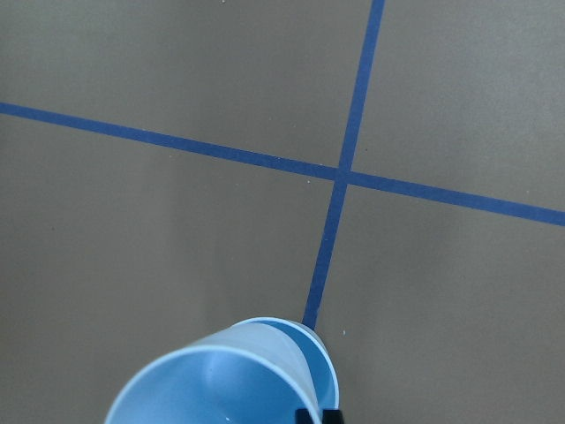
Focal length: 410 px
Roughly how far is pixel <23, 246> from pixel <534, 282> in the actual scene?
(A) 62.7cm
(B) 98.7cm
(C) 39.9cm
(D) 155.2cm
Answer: C
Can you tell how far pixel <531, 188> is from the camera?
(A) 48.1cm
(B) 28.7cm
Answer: B
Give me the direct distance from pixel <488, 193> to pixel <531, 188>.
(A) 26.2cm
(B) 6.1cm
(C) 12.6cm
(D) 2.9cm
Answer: D
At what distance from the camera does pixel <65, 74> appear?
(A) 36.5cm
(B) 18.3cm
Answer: A
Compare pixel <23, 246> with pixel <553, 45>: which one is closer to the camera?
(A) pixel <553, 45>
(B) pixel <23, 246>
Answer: A
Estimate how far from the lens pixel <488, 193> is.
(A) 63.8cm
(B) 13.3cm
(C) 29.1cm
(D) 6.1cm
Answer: C
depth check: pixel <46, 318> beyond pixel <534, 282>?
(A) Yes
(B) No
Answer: A
